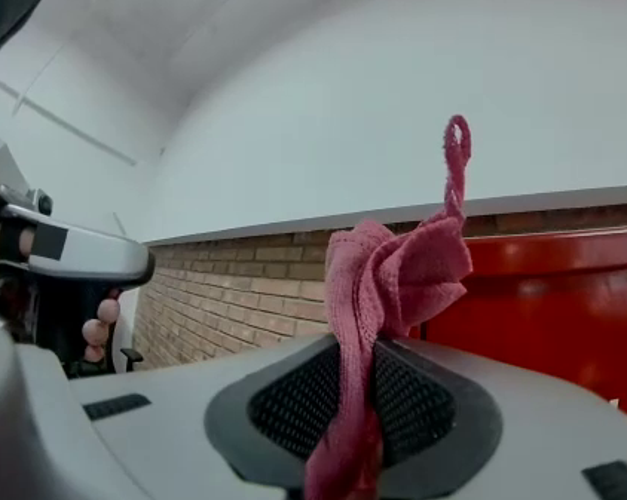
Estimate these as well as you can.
How far does the surface at 439,171 lie from the point of view of this shot, in m? Answer in JSON.
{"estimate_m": 0.379}
From the camera, how far is the cloth at 387,278, in m? Answer in JSON.
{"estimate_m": 0.099}
For this photo, is the surface at 180,221 or the surface at 394,395 closer to the camera? Answer in JSON.
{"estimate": "surface at 394,395"}
Checking: how far is the surface at 360,361 from my camera right now, in m? Answer in JSON.
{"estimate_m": 0.099}
What's the range from the camera to the surface at 367,165, in m? Answer in JSON.
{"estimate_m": 0.487}
Do you think the surface at 562,201 or the surface at 176,135 is closer to the camera? Answer in JSON.
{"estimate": "surface at 562,201"}
